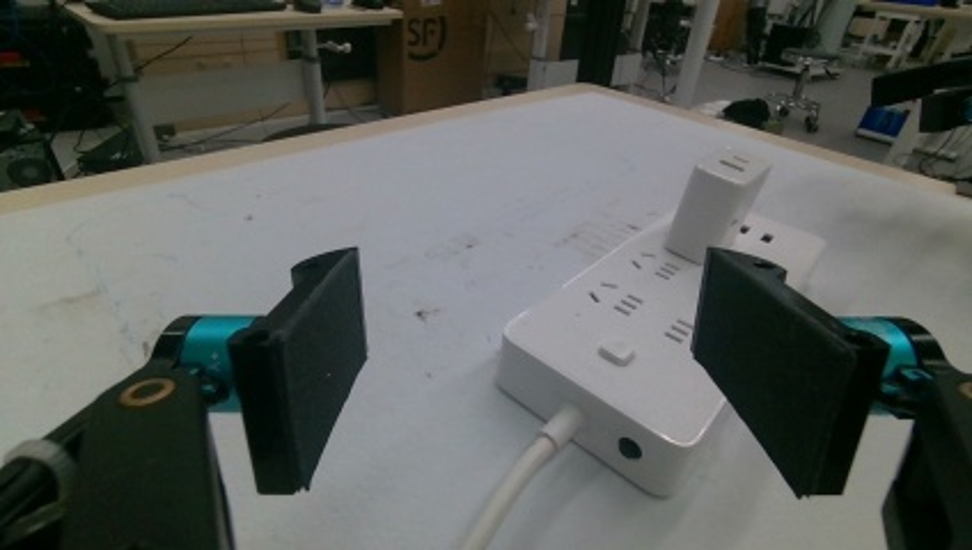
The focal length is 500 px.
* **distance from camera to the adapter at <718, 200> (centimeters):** 25.0
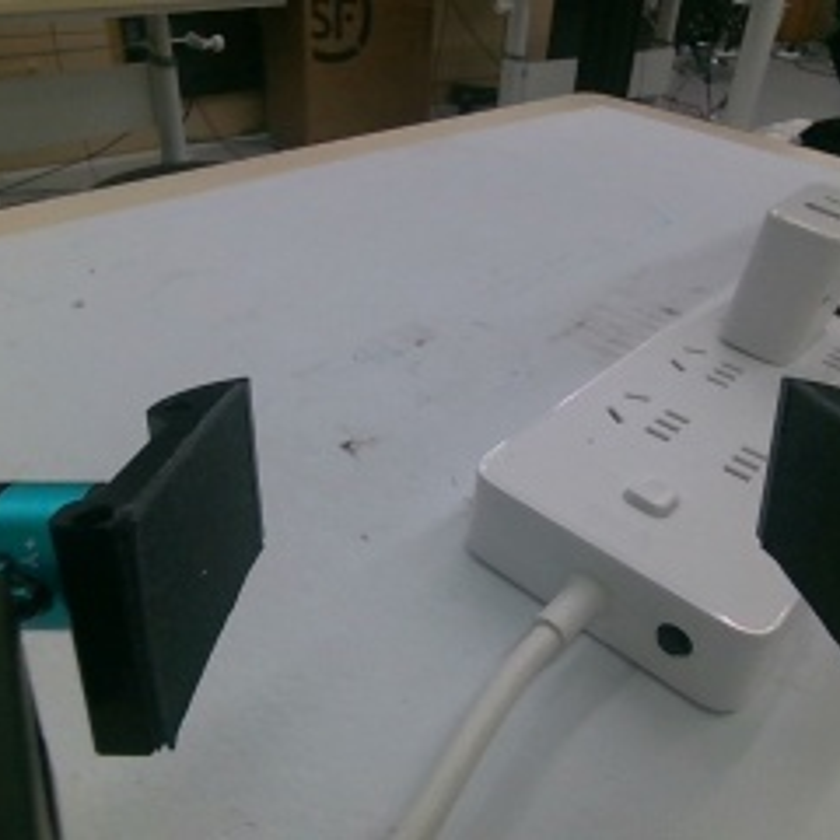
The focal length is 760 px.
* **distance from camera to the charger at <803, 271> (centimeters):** 24.9
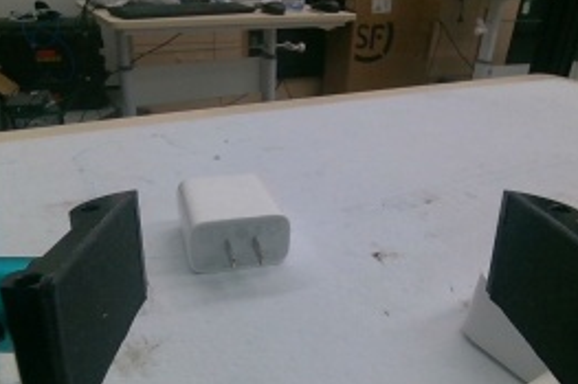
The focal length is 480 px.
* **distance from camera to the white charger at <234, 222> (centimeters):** 21.3
